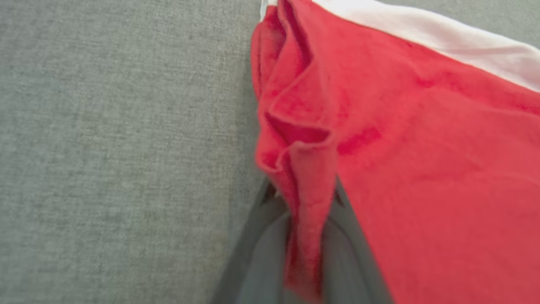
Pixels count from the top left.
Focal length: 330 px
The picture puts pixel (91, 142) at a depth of 4.7 in.
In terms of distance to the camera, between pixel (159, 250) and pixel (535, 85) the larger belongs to pixel (535, 85).
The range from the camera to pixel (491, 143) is 5.6 in.
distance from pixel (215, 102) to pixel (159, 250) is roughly 2.4 in
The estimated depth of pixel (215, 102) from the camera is 5.3 in.
